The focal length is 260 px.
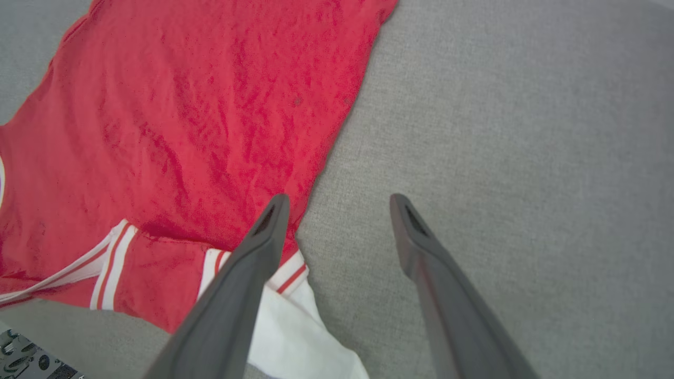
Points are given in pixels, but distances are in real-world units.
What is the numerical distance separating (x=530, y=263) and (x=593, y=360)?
0.248 feet

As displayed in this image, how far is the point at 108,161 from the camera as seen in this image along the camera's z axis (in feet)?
0.734

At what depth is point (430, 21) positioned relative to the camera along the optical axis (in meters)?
0.231

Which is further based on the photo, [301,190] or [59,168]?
[59,168]

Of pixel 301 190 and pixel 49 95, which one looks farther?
pixel 49 95

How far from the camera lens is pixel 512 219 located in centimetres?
18.3

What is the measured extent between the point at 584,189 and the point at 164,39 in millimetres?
393

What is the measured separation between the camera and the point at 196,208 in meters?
0.204

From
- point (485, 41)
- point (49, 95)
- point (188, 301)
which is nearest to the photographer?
point (188, 301)

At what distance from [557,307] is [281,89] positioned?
266mm

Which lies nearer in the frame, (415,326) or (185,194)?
(415,326)

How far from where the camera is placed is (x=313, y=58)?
227mm

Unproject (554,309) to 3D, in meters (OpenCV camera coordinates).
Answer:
(0.150, 0.084, 0.170)

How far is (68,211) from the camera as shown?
221 mm

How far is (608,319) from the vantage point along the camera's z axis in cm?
16.6

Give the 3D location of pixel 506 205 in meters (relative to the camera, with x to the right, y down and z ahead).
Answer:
(0.125, 0.014, 0.186)

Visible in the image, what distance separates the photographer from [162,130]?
22.3cm

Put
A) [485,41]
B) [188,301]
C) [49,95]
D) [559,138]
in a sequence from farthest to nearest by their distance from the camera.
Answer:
[49,95] → [485,41] → [559,138] → [188,301]

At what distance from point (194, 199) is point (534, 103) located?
0.286 meters

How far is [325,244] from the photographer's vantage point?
0.625 feet

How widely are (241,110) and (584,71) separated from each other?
0.296 m

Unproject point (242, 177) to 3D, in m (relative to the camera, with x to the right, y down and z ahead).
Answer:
(-0.075, -0.008, 0.205)

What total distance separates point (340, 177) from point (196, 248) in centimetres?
11.5
